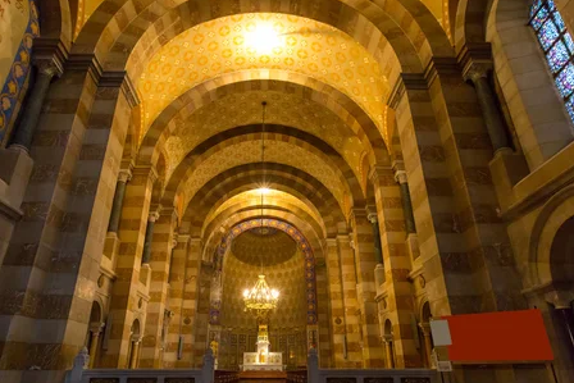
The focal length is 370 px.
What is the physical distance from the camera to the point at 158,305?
12.6 meters

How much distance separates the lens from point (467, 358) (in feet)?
17.4

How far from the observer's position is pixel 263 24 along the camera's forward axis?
1063 centimetres

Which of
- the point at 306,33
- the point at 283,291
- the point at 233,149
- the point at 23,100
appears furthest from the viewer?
the point at 283,291

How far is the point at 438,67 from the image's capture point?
7593mm

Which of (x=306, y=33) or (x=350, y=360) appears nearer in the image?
(x=306, y=33)

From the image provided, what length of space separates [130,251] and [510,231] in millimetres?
9024

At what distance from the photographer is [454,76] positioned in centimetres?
756

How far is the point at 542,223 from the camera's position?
556cm

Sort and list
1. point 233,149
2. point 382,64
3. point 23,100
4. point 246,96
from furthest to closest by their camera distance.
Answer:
point 233,149, point 246,96, point 382,64, point 23,100

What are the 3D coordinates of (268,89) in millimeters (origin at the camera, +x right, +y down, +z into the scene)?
(-643, -3376, 12355)

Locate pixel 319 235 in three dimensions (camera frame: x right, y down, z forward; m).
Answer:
(1.78, 2.45, 21.18)

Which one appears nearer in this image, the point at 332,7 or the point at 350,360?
the point at 332,7

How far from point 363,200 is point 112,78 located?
9.73 m

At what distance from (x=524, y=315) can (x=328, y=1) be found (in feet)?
24.1

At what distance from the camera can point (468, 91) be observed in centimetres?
744

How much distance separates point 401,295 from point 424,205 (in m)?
4.22

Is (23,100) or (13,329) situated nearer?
(13,329)

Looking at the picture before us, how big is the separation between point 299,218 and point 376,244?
8804 mm

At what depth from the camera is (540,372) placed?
5.37m

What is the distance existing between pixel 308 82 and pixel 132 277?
795 centimetres

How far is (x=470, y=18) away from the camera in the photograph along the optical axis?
745 cm

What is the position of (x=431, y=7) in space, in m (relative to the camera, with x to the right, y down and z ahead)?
(3.00, -3.87, 8.13)
